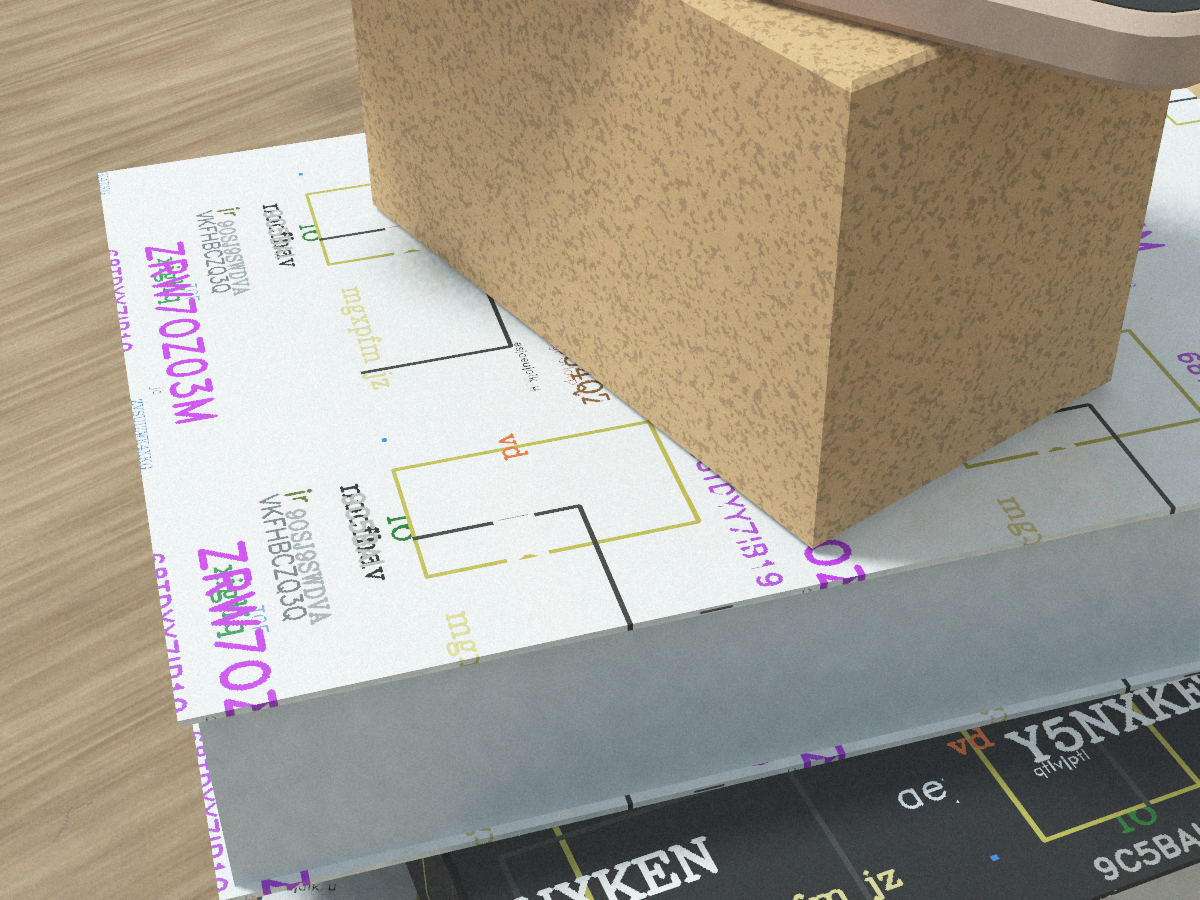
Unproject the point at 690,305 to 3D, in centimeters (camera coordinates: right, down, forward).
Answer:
(1.1, -1.7, 21.8)

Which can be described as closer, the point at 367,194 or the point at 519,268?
the point at 519,268

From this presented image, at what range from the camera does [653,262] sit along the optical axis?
221 mm

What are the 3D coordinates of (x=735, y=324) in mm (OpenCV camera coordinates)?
(16, -15, 212)

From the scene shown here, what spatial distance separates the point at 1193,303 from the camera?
0.258 m

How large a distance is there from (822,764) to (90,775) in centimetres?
12.1

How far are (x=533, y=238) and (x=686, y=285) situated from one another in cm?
3.3

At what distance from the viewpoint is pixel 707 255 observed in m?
0.211

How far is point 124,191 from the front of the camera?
0.285 meters

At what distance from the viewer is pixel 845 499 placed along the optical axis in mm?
217

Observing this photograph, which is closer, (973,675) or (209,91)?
(973,675)

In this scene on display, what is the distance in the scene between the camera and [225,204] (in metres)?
0.281

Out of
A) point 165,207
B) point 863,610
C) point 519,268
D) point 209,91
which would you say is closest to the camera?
point 863,610

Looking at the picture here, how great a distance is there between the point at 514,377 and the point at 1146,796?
9.9 cm

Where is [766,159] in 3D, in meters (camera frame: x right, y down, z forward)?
(0.018, -0.031, 0.194)

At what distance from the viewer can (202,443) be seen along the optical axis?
0.236 meters

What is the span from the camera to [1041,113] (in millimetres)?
201

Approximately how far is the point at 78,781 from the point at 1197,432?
0.176m

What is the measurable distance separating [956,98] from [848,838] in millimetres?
93

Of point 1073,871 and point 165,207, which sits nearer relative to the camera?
point 1073,871

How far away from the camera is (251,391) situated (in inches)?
9.62

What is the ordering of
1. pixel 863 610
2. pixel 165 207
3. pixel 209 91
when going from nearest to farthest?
pixel 863 610
pixel 165 207
pixel 209 91

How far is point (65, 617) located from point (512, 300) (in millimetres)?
112
